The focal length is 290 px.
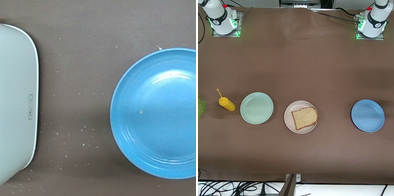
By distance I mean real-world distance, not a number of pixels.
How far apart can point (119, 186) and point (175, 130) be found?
13.4cm

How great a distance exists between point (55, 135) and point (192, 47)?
10.17 inches

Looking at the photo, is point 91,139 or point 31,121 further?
point 91,139

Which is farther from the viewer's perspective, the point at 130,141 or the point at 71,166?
the point at 71,166

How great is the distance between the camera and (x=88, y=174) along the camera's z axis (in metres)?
0.48

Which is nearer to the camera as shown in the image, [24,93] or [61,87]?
[24,93]

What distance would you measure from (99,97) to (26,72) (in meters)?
0.12

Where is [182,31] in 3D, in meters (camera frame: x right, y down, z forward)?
(0.127, -0.099, 0.430)

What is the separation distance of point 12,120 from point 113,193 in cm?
21.1

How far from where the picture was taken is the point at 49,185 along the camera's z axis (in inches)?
19.26

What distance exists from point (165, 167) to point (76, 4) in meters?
0.28

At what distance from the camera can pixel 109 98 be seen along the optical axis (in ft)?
1.50

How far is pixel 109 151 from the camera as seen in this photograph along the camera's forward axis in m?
0.47

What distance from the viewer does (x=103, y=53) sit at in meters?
0.45

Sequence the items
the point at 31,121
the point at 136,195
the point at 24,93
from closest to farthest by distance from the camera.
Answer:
the point at 24,93 < the point at 31,121 < the point at 136,195

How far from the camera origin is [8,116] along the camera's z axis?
0.36 meters

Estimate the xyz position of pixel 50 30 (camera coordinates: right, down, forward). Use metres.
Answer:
(-0.073, -0.104, 0.459)

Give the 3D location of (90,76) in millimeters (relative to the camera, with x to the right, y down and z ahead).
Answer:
(-11, -34, 458)

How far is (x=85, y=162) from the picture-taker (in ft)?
1.56

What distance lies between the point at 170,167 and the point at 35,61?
10.36 inches

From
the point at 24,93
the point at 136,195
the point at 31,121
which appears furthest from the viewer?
the point at 136,195

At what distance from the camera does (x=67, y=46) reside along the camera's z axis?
458 millimetres

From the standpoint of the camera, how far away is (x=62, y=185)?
19.13 inches
